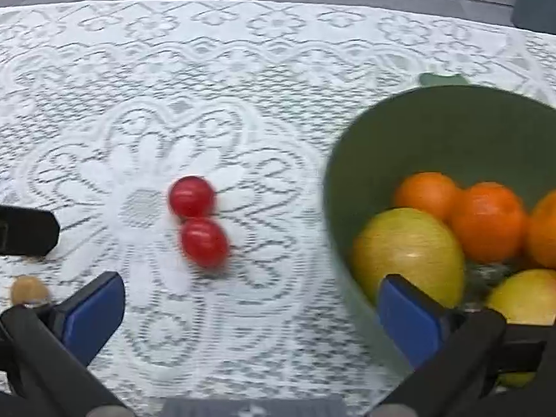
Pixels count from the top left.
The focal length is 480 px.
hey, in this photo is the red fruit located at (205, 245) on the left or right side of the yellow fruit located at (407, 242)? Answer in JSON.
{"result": "left"}

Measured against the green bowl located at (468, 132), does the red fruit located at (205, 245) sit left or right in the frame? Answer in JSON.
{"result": "left"}

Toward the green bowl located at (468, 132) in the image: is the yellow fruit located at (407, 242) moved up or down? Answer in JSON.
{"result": "up"}

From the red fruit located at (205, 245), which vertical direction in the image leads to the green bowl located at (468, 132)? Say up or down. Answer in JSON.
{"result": "up"}

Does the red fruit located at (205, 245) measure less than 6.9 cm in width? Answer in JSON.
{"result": true}

